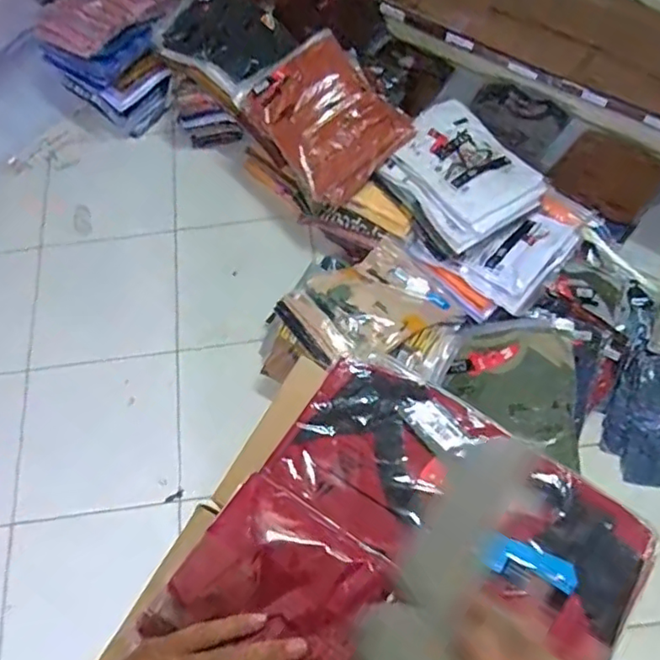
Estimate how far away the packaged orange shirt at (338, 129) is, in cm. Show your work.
Endpoints: (274, 67), (373, 174)
True size ≈ 38.6 cm
Size in the image = sqrt((373 - 274)^2 + (174 - 67)^2) = 146 px
Focal length ≈ 600 px
Distance = focal length * true size / size in the image = 600 * 38.6 / 146 = 158.6 cm
